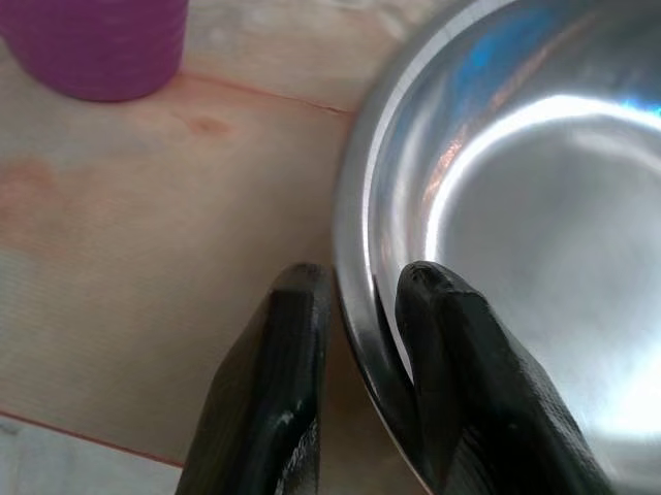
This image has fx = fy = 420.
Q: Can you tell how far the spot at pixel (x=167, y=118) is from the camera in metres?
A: 0.154m
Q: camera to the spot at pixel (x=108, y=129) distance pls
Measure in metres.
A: 0.144m
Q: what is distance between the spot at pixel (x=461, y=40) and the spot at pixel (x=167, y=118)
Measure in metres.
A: 0.104m
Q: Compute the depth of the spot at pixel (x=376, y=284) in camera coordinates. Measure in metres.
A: 0.094m
